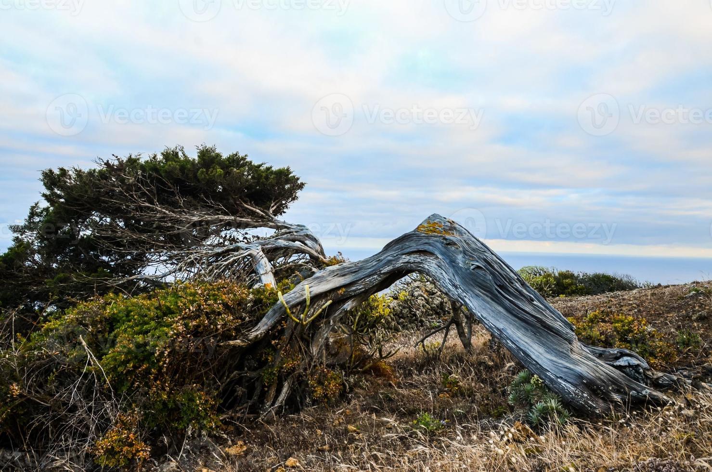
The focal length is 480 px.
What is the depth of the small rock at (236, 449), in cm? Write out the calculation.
Endpoints: (225, 449), (247, 449)
True size ~ 22.8 cm
Size in the image = 247 - 225 = 22 px
Depth = focal length * true size / size in the image = 480 * 22.8 / 22 = 497.5 cm
